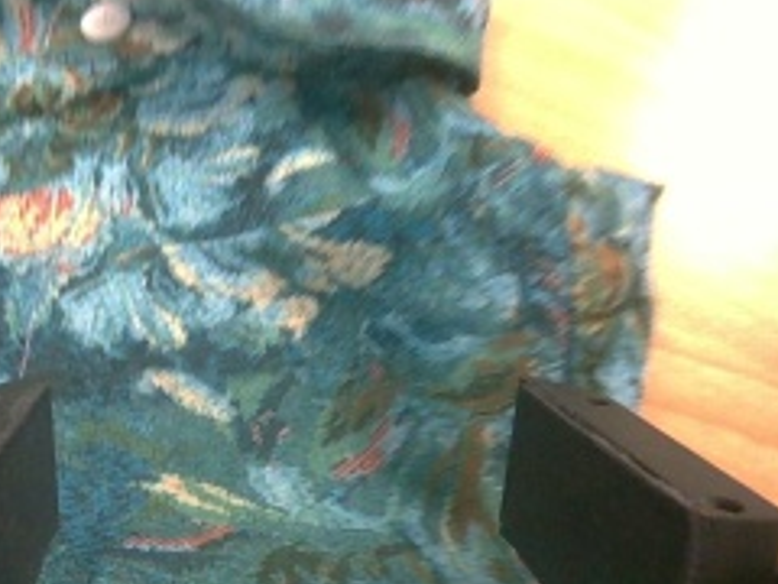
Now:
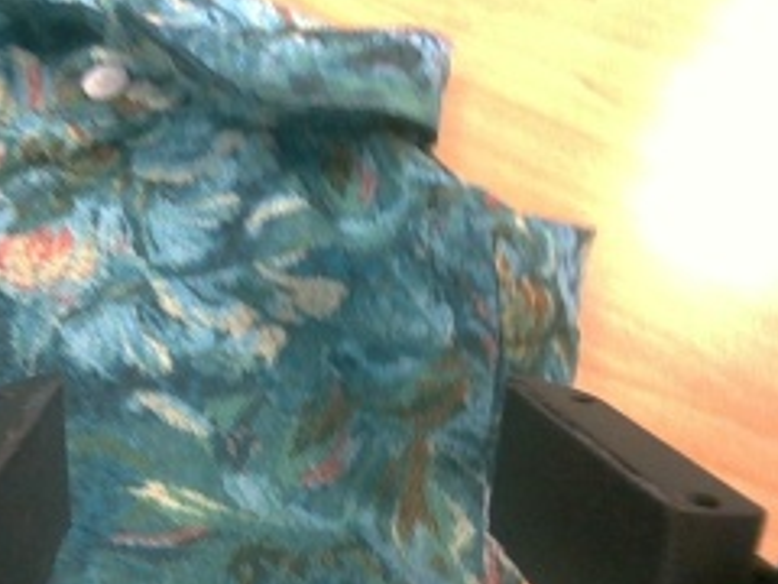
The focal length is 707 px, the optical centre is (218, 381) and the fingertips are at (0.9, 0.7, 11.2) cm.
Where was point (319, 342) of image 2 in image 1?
[356, 314]
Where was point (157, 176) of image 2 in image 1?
[165, 129]
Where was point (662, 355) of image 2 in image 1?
[734, 326]
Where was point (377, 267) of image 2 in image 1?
[427, 230]
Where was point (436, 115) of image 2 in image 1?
[477, 57]
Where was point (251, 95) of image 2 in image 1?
[270, 34]
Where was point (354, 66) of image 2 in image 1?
[386, 1]
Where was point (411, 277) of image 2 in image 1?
[468, 242]
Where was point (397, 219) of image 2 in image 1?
[434, 175]
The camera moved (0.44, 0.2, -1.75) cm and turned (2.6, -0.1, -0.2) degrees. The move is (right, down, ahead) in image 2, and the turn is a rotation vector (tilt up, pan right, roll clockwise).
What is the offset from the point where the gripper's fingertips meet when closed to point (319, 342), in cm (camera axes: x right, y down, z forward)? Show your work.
Match in image 1: (356, 314)
Lens distortion: small
With the camera's turn undone = (356, 314) rotated by (-2.6, 0.1, 0.2) degrees = (357, 347)
Parallax in x = 357 - 319 = 38 px
Pixels from centre = 357 - 218 = 139 px
Depth = (focal length × move right - pixels from centre × move ahead) / parallax = (707 × 0.44 - 139 × (-1.75)) / 38 = (311.08 - (-243.25)) / 38 = 554.33 / 38 = 14.6 cm
Right of the camera = (x - centre x) × depth / focal length = (319 - 218) × 14.6 / 707 = 2.1 cm
Down from the camera = (y - centre y) × depth / focal length = (342 - 381) × 14.6 / 707 = -0.8 cm
Offset = (right, down, depth) - fingertips = (2.1, -0.8, 14.6) - (0.9, 0.7, 11.2) = (1.2, -1.5, 3.4) cm
Is that point where the fingertips would close? no
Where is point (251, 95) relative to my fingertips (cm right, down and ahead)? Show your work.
Match in image 1: (270, 34)
Lens distortion: small
With the camera's turn undone = (270, 34) rotated by (-2.6, 0.1, 0.2) degrees = (271, 73)
Parallax in y = 73 - 95 = -22 px
Pixels from centre = 73 - 381 = -308 px
Depth = (focal length × move down - pixels from centre × move ahead) / parallax = (707 × 0.2 - (-308) × (-1.75)) / (-22) = (141.4 - 539) / (-22) = -397.6 / (-22) = 18.1 cm
Right of the camera = (x - centre x) × depth / focal length = (251 - 218) × 18.1 / 707 = 0.8 cm
Down from the camera = (y - centre y) × depth / focal length = (95 - 381) × 18.1 / 707 = -7.3 cm
Offset = (right, down, depth) - fingertips = (0.8, -7.3, 18.1) - (0.9, 0.7, 11.2) = (-0.1, -8.0, 6.9) cm
Is that point where the fingertips would close? no
